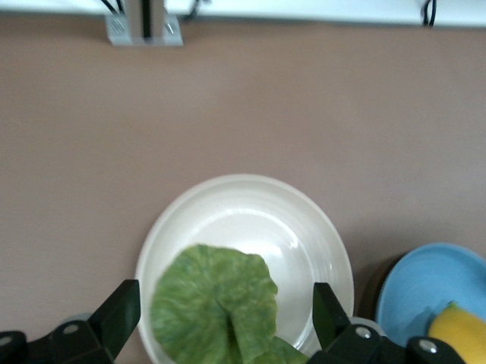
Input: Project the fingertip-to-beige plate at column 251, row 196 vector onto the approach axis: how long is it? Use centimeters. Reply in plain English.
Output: Roughly 13.4 cm.
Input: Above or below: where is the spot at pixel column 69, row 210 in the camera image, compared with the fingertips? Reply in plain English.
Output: The spot at pixel column 69, row 210 appears above the fingertips in the camera image.
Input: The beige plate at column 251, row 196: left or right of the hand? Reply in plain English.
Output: Should be right.
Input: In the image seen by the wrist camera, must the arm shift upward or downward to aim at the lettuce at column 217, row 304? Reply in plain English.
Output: Nudge it down.
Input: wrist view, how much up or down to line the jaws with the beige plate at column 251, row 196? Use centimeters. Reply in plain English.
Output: You need 3.9 cm up.
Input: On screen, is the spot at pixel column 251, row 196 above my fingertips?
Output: Yes.
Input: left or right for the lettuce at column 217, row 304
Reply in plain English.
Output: It's left for the lettuce at column 217, row 304.
